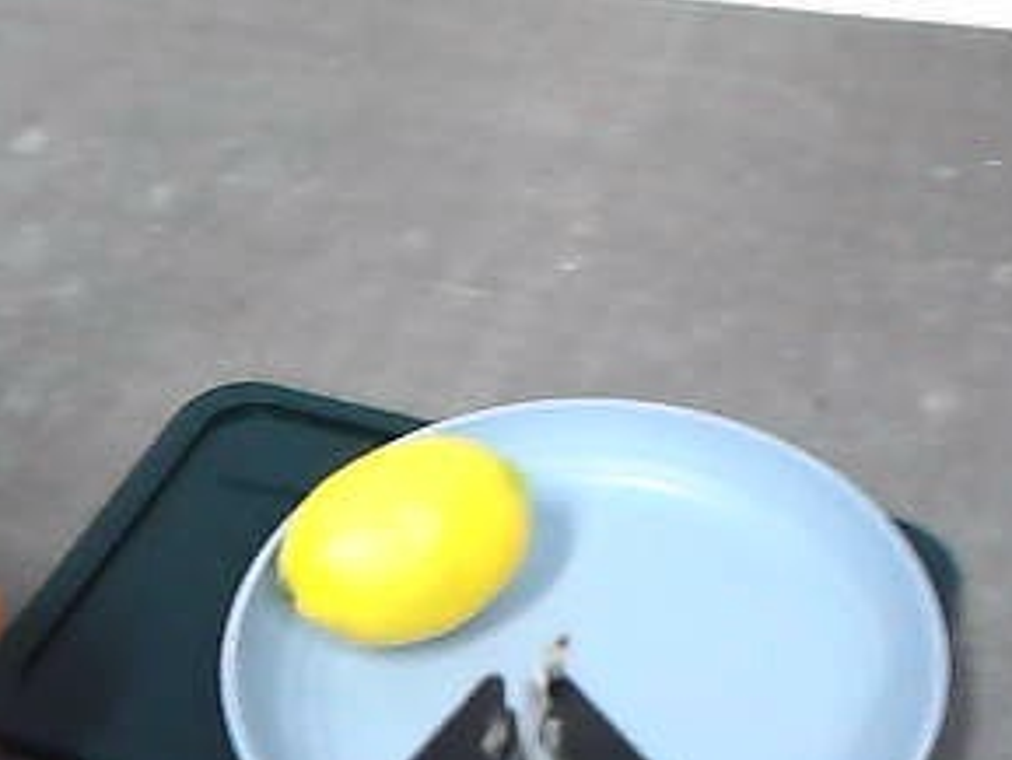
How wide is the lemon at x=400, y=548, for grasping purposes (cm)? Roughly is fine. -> Approx. 7 centimetres
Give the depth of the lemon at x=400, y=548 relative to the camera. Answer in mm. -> Approx. 436 millimetres
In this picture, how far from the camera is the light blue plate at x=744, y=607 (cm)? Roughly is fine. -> Approx. 47 centimetres
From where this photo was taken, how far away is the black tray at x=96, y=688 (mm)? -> Approx. 465 millimetres
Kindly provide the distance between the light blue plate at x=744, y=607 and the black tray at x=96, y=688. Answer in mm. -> Approx. 193 millimetres
